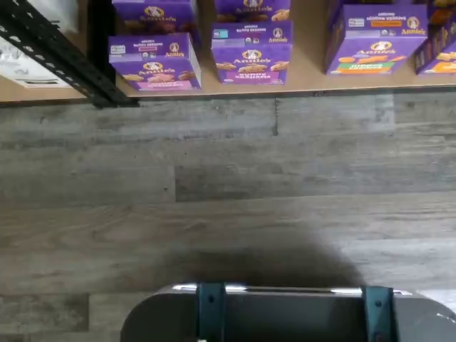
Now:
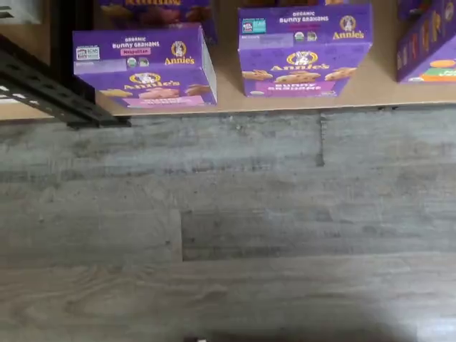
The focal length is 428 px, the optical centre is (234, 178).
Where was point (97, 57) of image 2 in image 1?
[123, 52]
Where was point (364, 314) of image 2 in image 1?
[304, 238]
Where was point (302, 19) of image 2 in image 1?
[250, 30]
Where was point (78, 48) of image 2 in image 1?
[111, 46]
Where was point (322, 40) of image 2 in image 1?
[262, 43]
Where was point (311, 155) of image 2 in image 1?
[269, 127]
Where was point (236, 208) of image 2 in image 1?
[215, 164]
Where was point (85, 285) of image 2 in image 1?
[106, 219]
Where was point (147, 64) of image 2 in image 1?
[154, 56]
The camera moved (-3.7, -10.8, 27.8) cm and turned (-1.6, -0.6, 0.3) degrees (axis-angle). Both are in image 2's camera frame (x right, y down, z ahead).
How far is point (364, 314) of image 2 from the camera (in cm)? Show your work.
Match in image 1: (304, 238)
Lens distortion: small
Corrected for the turn = (304, 238) rotated by (1.6, 0.6, -0.3) degrees = (309, 226)
Parallax in y = 226 - 314 = -88 px
Pixels from centre = 226 - 178 = 48 px
Depth = (focal length * move down - pixels from centre * move ahead) / parallax = (428 * (-10.8) - 48 * 27.8) / (-88) = (-4622.4 - 1334.4) / (-88) = -5956.8 / (-88) = 67.7 cm
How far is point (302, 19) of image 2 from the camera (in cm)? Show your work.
Match in image 1: (250, 30)
Lens distortion: small
Corrected for the turn = (250, 30) rotated by (1.6, 0.6, -0.3) degrees = (254, 16)
Parallax in x = 254 - 302 = -48 px
Pixels from centre = 254 - 234 = 20 px
Depth = (focal length * move right - pixels from centre * move ahead) / parallax = (428 * (-3.7) - 20 * 27.8) / (-48) = (-1583.6 - 556) / (-48) = -2139.6 / (-48) = 44.6 cm
